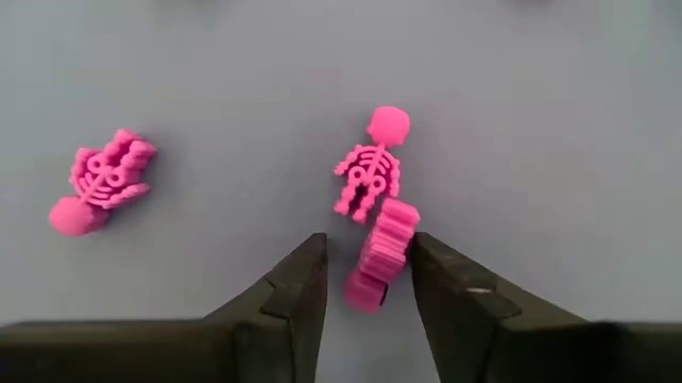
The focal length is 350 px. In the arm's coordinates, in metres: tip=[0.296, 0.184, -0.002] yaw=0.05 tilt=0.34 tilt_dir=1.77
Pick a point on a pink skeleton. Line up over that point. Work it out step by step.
Pink skeleton: pixel (380, 255)
Spot straight below the gripper: (373, 251)
Gap right in the picture ≈ 0.001 m
Gap up in the picture ≈ 0.001 m
Picture right, in the arm's axes = (cos(yaw), sin(yaw)) = (cos(0.05), sin(0.05)) = (0.999, 0.050)
Picture up, in the arm's axes = (-sin(yaw), cos(yaw)) = (-0.050, 0.999)
Move = gap right × picture right + gap up × picture up = 0.001 × (0.999, 0.050) + 0.001 × (-0.050, 0.999) = (0.001, 0.001) m
New position = tip + move = (0.296, 0.184) + (0.001, 0.001) = (0.297, 0.185) m
Distance to move = √(0.001² + 0.001²) = 0.001 m
Lined up before the move (within 0.02 m)? 0.001 < 0.02, so yes
